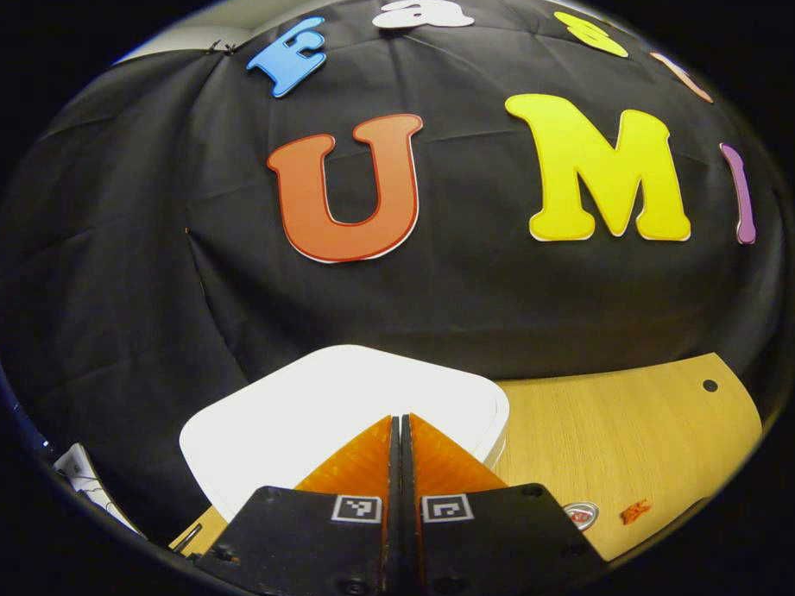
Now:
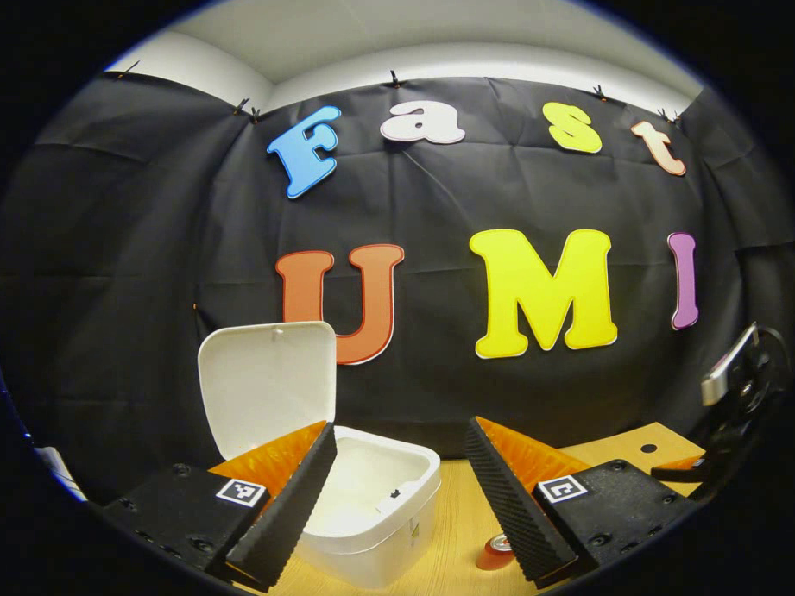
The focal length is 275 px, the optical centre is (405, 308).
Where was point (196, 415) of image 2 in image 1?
[204, 353]
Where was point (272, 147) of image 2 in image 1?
[252, 64]
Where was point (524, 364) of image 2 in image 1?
[590, 254]
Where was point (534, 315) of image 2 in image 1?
[599, 190]
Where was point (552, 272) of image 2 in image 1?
[612, 144]
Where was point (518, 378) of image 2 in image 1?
[582, 273]
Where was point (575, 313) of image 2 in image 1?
[645, 195]
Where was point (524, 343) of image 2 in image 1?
[590, 224]
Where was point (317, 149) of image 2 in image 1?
[302, 51]
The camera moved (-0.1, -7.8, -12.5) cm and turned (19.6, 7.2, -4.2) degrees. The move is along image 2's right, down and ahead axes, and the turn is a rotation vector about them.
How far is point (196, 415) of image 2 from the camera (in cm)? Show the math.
Same point in image 1: (204, 353)
Lens distortion: too large to triangulate
Depth by eye: about 52.1 cm
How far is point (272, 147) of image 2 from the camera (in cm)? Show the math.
Same point in image 1: (252, 64)
Lens distortion: too large to triangulate
Depth by eye: about 65.0 cm
